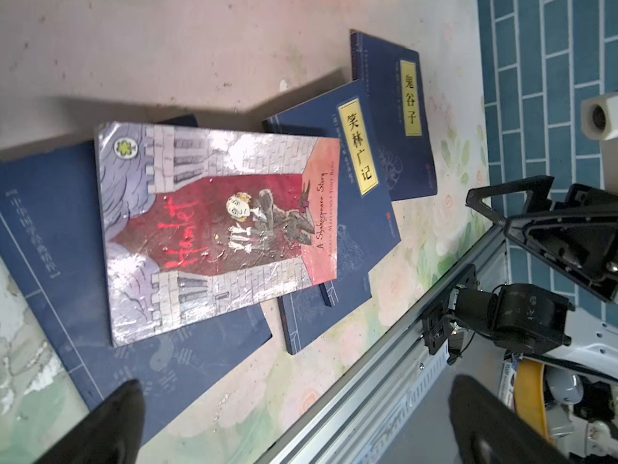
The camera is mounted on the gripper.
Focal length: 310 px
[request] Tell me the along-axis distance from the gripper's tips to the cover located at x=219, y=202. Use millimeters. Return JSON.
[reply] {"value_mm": 145}
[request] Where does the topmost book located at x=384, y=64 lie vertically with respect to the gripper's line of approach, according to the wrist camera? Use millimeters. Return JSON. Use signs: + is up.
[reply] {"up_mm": 55}
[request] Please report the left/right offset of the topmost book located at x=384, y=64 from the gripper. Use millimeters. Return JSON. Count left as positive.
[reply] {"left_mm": -108}
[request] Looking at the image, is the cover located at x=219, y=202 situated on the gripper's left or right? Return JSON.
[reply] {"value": "left"}
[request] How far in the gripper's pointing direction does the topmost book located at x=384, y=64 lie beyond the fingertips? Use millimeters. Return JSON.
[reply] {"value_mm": 358}
